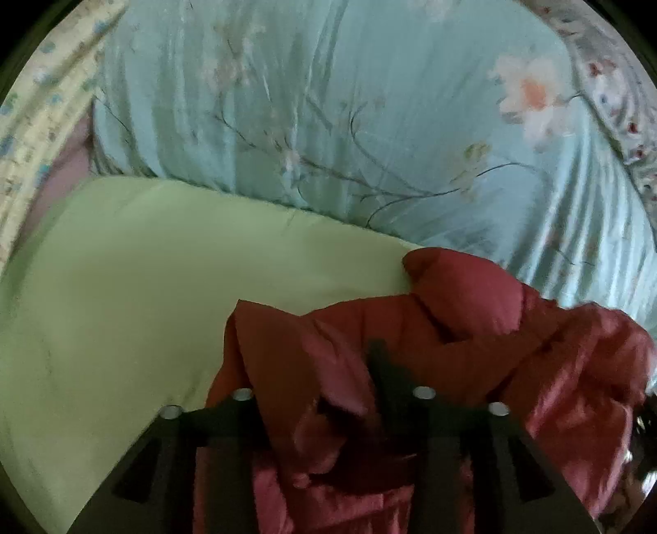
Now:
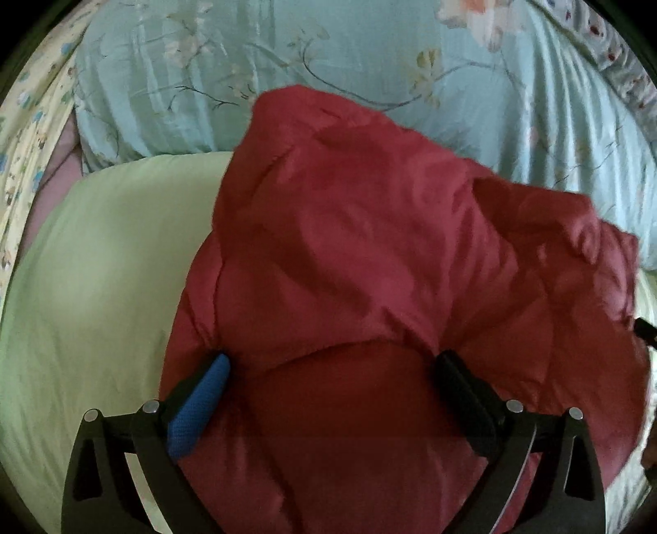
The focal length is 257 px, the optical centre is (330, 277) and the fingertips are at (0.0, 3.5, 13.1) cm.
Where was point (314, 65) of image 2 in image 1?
[361, 134]
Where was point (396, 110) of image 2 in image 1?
[430, 199]
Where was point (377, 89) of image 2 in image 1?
[418, 175]
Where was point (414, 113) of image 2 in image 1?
[446, 205]
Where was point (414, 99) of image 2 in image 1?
[451, 191]
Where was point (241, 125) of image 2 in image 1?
[267, 174]
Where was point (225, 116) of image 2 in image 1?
[252, 160]
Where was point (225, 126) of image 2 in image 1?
[249, 171]
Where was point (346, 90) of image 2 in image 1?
[386, 169]
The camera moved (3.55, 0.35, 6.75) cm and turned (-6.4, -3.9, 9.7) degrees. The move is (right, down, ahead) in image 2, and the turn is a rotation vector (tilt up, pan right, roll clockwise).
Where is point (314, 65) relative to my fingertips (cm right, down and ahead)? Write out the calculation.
Same point in image 1: (361, 134)
Lens distortion: too large to triangulate
Depth ≈ 18.8 cm
Right of the camera ≈ -1.6 cm
Down from the camera ≈ -20.8 cm
From the fingertips = (right, down, depth) - fingertips = (-1.6, -20.8, 18.8) - (0.0, 3.5, 13.1) = (-1.6, -24.3, 5.7) cm
Would closing now pinch that exact spot? no
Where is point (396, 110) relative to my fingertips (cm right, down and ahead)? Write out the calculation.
Same point in image 1: (430, 199)
Lens distortion: too large to triangulate
Depth ≈ 23.0 cm
Right of the camera ≈ 7.1 cm
Down from the camera ≈ -18.1 cm
From the fingertips = (right, down, depth) - fingertips = (7.1, -18.1, 23.0) - (0.0, 3.5, 13.1) = (7.1, -21.6, 9.9) cm
Would closing now pinch that exact spot? no
